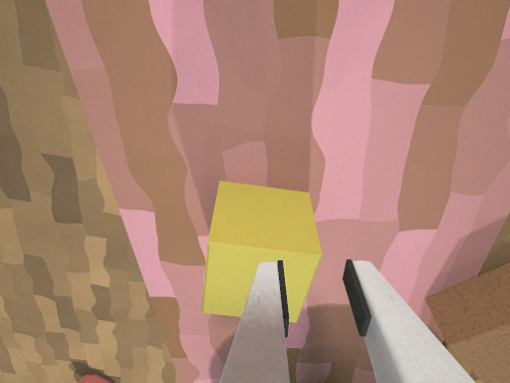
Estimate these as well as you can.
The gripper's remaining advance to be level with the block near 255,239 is 2.5cm.
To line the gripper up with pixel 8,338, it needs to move 22.3cm left.
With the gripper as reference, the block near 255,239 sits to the left.
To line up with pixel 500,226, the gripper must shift right.
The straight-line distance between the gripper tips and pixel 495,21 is 12.1cm.
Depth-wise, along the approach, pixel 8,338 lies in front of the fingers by 7.9cm.
